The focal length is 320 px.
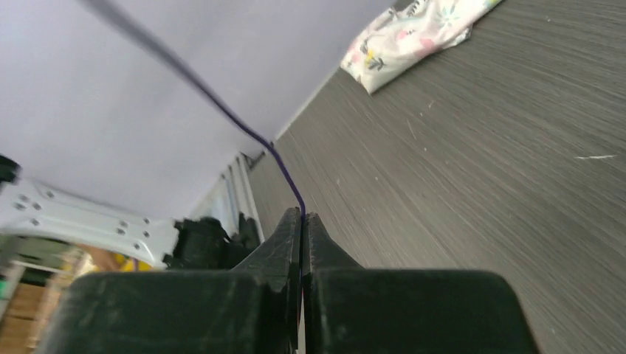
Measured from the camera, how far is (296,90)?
27.84 inches

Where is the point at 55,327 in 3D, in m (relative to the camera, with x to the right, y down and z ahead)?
(-0.025, 0.014, 0.031)

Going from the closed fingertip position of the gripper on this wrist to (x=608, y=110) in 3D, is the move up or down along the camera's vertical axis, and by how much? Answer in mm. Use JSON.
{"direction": "up", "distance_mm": 79}

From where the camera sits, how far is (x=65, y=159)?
0.642 metres

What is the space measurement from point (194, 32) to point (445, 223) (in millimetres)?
532

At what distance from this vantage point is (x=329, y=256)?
0.090m

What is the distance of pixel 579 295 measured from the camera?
238mm

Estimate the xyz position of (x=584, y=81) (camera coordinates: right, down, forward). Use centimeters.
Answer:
(25.8, -9.3, 29.5)

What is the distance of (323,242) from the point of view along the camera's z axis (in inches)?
4.07

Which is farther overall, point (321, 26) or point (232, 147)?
point (232, 147)

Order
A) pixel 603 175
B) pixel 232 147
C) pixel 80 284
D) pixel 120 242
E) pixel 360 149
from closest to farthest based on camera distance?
pixel 80 284 < pixel 603 175 < pixel 120 242 < pixel 360 149 < pixel 232 147

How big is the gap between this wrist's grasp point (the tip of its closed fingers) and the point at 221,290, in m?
0.117

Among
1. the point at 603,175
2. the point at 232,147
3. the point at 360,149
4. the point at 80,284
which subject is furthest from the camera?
the point at 232,147

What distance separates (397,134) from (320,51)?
32.9cm

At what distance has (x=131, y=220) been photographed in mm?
413

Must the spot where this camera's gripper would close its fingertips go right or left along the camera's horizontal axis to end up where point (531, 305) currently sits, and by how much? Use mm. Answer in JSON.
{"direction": "right", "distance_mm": 183}

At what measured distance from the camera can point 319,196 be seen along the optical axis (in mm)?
498

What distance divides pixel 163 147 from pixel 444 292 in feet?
2.441

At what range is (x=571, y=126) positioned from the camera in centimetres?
28.7

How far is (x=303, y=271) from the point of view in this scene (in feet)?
0.269

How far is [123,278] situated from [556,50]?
42.6 centimetres

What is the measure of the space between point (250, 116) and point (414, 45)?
392 millimetres

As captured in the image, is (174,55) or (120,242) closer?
(120,242)

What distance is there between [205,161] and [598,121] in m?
0.683

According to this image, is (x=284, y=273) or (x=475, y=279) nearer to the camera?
(x=475, y=279)

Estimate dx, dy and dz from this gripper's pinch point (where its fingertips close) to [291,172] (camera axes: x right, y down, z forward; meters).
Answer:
(-0.028, -0.032, 0.424)

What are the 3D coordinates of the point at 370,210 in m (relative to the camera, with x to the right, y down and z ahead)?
(0.080, 0.038, 0.413)
